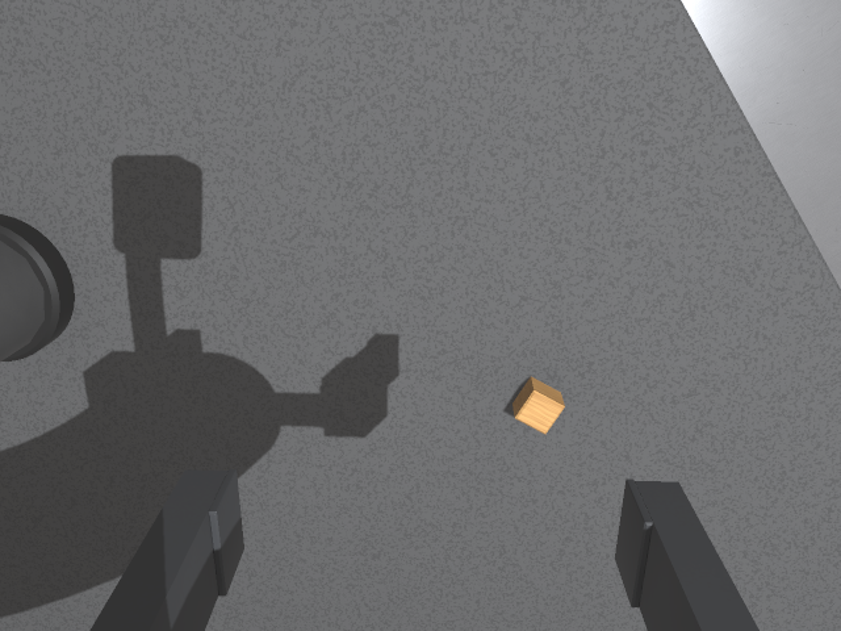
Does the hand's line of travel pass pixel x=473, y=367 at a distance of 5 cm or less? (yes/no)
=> no
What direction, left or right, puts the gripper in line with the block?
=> right
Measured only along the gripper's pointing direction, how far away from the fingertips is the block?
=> roughly 23.3 cm
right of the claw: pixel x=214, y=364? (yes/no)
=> no
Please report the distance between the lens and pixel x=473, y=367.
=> roughly 43.2 cm
